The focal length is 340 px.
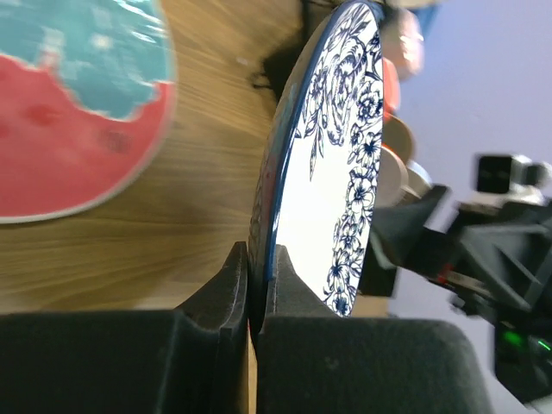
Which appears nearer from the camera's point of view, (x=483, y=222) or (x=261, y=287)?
(x=261, y=287)

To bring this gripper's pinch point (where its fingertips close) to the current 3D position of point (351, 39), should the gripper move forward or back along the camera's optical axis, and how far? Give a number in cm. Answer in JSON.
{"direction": "forward", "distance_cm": 2.4}

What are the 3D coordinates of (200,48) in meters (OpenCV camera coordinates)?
(-0.073, -0.153, 0.317)

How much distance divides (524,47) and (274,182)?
0.801 meters

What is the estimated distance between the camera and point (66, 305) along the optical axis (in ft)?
0.683

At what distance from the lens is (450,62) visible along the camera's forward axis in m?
0.724

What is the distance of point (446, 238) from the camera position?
325 mm

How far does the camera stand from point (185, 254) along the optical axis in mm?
289

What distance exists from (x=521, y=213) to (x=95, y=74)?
0.345 metres

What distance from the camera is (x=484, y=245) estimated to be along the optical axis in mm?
232

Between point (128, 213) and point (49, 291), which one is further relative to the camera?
point (128, 213)

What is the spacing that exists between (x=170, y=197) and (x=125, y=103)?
0.081 metres

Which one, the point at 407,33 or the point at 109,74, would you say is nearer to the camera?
the point at 109,74

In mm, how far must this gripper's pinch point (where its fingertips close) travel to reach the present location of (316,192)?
73

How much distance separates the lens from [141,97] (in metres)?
0.237

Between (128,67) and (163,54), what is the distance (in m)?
0.028

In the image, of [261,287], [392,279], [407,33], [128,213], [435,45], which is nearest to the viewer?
[261,287]

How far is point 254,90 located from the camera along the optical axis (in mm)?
383

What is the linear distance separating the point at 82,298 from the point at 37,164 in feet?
0.291

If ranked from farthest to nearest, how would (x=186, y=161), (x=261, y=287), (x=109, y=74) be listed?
(x=186, y=161) > (x=109, y=74) > (x=261, y=287)

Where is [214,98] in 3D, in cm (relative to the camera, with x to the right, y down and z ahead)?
(-6.2, -11.0, 32.9)

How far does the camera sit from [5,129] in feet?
0.576

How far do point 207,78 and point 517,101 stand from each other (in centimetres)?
64.5

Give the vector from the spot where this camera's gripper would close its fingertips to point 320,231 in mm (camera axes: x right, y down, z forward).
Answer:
(35, -5, 77)

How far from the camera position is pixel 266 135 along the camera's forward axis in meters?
0.397

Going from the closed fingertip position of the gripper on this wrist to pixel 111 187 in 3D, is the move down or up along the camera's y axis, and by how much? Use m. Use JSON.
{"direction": "up", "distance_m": 0.033}

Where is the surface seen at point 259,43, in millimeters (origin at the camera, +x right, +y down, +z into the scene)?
(-23, -198, 396)
